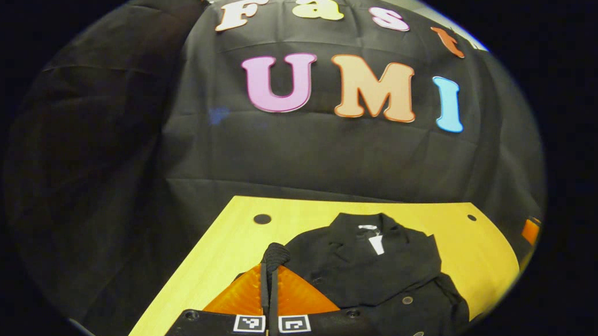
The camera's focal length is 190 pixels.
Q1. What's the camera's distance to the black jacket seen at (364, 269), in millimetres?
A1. The depth of the black jacket seen at (364, 269) is 284 millimetres.

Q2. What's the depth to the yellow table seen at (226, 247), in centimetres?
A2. The z-distance from the camera to the yellow table seen at (226, 247) is 35.3 centimetres.

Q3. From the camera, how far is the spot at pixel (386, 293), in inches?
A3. In camera coordinates, the spot at pixel (386, 293) has a depth of 8.4 inches.

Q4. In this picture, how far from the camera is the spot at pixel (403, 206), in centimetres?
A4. The spot at pixel (403, 206) lies at roughly 58.9 centimetres from the camera.

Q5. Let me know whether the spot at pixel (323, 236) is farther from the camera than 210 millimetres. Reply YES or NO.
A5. YES

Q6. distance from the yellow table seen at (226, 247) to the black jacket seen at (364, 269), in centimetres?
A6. Taking depth into account, the yellow table seen at (226, 247) and the black jacket seen at (364, 269) are 30.4 centimetres apart.

